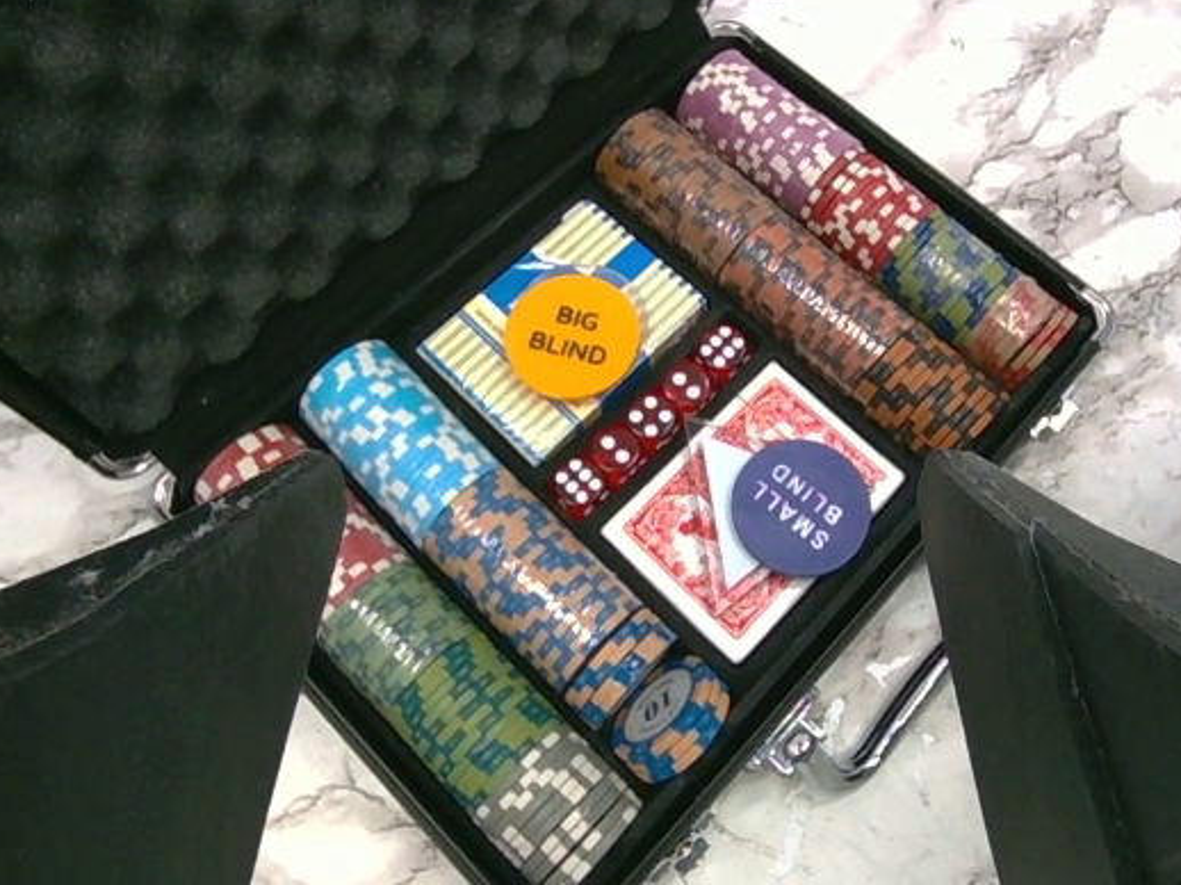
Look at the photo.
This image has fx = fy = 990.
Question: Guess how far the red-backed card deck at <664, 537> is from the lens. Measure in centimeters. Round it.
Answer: The red-backed card deck at <664, 537> sits about 34 centimeters away.

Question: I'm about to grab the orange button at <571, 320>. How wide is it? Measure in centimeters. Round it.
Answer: Roughly 5 centimeters.

